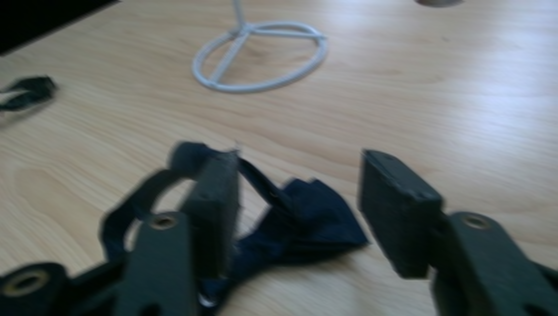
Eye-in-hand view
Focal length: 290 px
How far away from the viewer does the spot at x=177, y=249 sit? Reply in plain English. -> Approximately 6.0cm.
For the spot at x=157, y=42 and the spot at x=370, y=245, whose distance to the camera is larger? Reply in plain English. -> The spot at x=157, y=42.
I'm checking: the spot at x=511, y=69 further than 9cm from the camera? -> yes
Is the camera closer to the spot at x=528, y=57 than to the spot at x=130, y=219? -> no
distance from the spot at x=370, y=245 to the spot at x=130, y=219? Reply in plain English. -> Close to 11.2cm.
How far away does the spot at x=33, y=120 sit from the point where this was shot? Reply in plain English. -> The camera is 28.3cm from the spot at x=33, y=120.
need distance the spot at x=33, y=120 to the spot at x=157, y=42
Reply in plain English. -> 16.5cm
